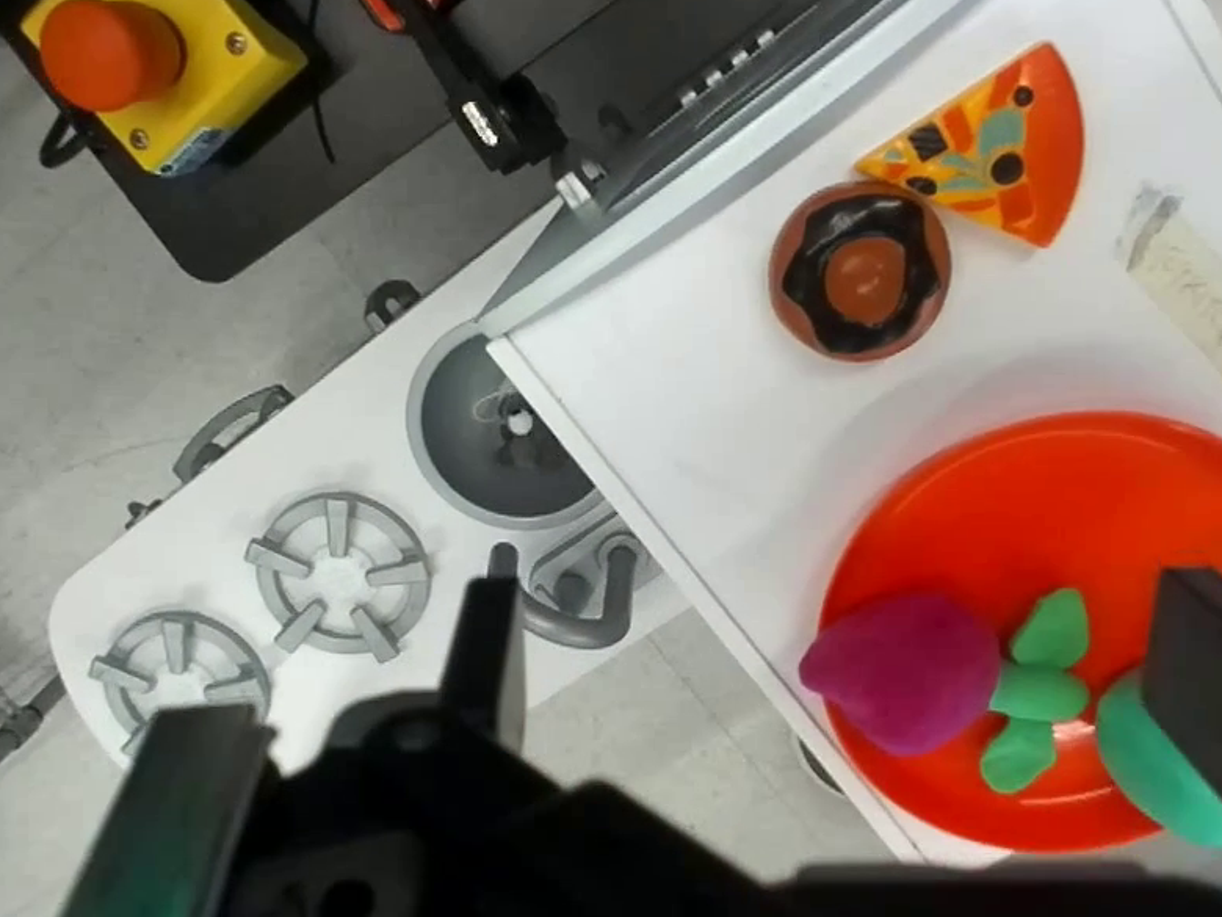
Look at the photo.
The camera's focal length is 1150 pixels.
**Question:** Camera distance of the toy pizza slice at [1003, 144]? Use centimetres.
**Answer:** 36.5 centimetres.

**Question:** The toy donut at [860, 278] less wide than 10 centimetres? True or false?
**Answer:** True.

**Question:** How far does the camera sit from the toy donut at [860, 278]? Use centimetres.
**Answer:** 37.5 centimetres.

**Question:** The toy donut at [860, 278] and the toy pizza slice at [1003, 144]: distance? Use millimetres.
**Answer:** 60 millimetres.

